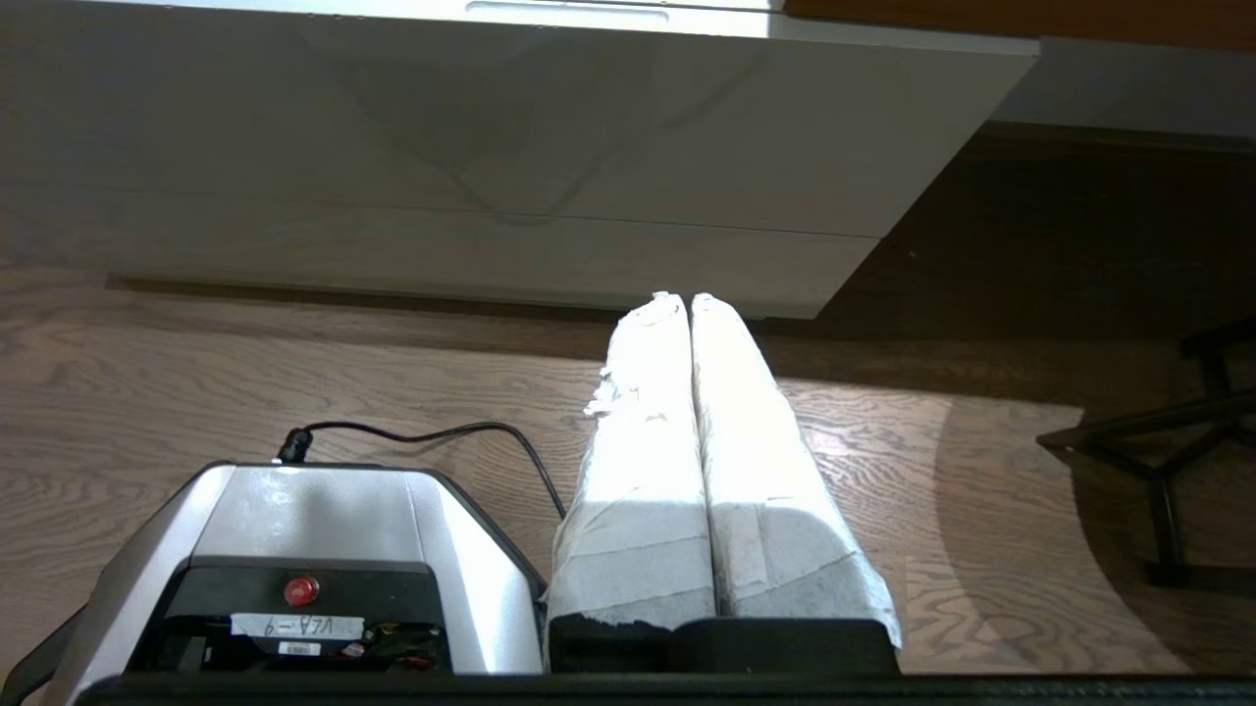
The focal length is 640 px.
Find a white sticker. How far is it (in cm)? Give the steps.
Pixel: (250, 624)
Opposite edges: (230, 624), (363, 629)
Span in pixels = √((363 - 230)² + (629 - 624)²) = 133 px
Actual span ≈ 12.8 cm
Depth = focal length × actual span / span in pixels = 640 × 12.8 / 133 = 61.6 cm
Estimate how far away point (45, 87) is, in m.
0.469
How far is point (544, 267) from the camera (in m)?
0.740
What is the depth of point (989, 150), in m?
1.022
